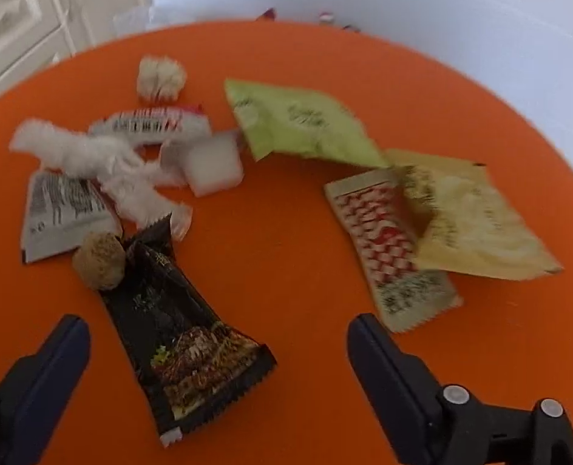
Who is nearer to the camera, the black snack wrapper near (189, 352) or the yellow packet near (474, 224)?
I'd say the black snack wrapper.
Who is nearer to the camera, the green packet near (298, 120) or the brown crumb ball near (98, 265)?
I'd say the brown crumb ball.
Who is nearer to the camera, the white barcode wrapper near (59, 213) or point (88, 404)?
I'd say point (88, 404).
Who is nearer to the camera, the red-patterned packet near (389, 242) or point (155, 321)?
I'd say point (155, 321).
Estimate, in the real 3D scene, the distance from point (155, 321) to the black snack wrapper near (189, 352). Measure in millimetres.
Straight line: 23 millimetres.
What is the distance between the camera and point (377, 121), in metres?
Its depth is about 0.244 metres.
